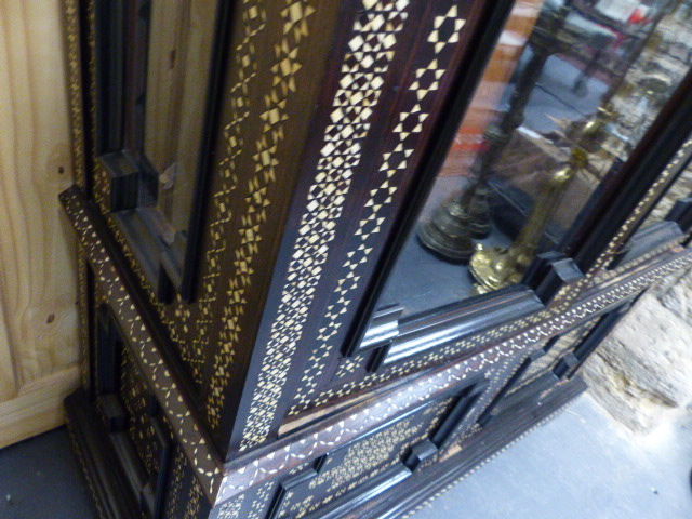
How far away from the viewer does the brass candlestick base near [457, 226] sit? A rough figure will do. Around 1.3 m
